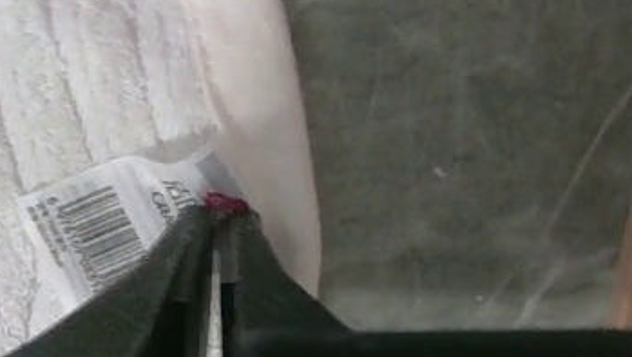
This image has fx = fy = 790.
How far into the scene is the spot at column 529, row 13, counting from the camera?
A: 14.2 cm
B: 7.5 cm
C: 3.9 cm
D: 27.0 cm
A: 14.2 cm
How far into the scene is the spot at column 277, row 86, counting from the camera?
A: 29.4 cm
B: 14.4 cm
C: 10.1 cm
D: 20.6 cm
B: 14.4 cm
How far into the scene is the spot at column 431, row 203, counting from the camera?
A: 26.7 cm
B: 15.3 cm
B: 15.3 cm
How far into the scene is the spot at column 585, row 71, counting from the camera?
A: 29.2 cm
B: 14.5 cm
B: 14.5 cm
How far into the scene is the spot at column 326, row 292, counting from the camera?
A: 22.8 cm
B: 15.8 cm
B: 15.8 cm
How far into the scene is the spot at column 248, row 234, counting from the camera?
A: 1.2 cm
B: 12.3 cm
C: 5.7 cm
D: 2.6 cm
B: 12.3 cm
